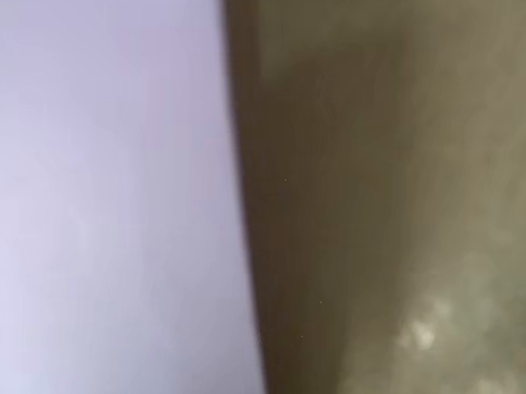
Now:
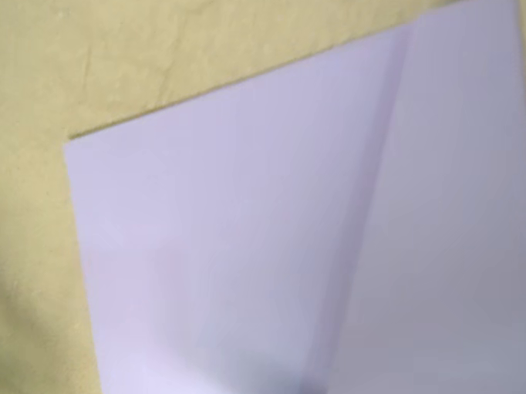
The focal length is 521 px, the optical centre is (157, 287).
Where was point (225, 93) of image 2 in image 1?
out of view
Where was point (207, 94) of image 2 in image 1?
out of view
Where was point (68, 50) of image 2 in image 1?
out of view
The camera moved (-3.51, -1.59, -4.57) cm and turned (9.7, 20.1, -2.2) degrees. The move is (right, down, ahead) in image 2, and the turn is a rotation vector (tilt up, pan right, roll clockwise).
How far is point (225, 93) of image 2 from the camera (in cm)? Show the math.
In image 1: out of view, so can't triangulate
Estimated depth ≈ 12.6 cm
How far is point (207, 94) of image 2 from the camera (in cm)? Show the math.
In image 1: out of view, so can't triangulate
Estimated depth ≈ 12.9 cm
